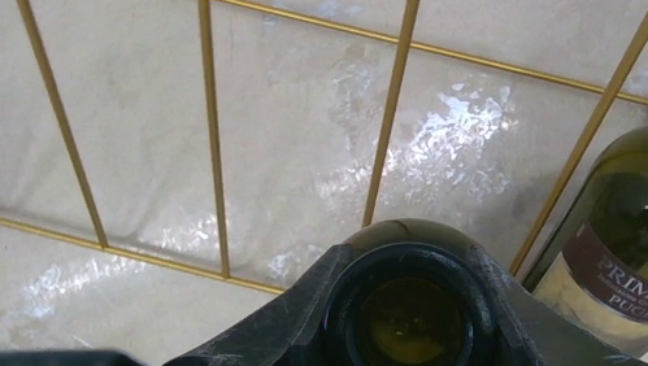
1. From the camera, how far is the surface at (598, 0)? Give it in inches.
14.4
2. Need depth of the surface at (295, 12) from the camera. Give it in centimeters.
40.2
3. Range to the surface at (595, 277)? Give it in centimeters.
22.2
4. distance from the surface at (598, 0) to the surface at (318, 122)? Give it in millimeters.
212
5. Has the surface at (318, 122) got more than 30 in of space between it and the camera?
no
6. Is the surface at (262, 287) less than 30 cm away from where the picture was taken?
no
